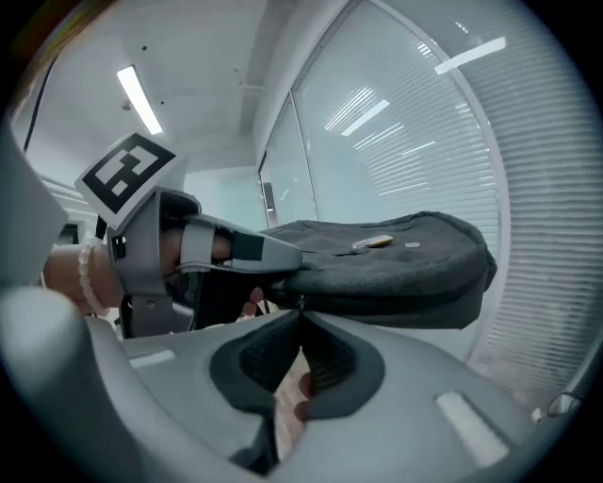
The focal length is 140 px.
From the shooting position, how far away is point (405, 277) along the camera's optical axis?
83mm

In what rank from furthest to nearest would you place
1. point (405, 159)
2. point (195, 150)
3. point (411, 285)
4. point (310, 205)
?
point (195, 150) > point (310, 205) > point (405, 159) > point (411, 285)

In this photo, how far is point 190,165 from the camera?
2.37m

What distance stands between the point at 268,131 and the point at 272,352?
2.58 metres

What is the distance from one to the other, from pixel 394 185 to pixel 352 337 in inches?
28.18

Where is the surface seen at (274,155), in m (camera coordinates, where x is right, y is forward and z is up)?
(-0.402, 1.844, 1.239)

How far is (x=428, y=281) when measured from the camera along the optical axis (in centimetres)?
7.5

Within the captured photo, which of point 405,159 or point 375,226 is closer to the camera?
point 375,226

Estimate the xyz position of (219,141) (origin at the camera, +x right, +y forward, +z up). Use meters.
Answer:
(-1.918, 2.584, 2.302)

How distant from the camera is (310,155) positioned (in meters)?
1.08

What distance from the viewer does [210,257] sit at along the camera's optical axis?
0.09m

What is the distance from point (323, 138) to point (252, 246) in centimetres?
111.1

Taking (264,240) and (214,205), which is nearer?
(264,240)

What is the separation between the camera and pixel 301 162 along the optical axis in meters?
1.23

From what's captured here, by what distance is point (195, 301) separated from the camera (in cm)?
9.7

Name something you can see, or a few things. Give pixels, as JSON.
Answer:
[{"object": "backpack", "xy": [396, 259]}]

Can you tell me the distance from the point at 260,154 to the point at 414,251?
3.06 m

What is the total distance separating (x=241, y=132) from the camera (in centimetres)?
277.6
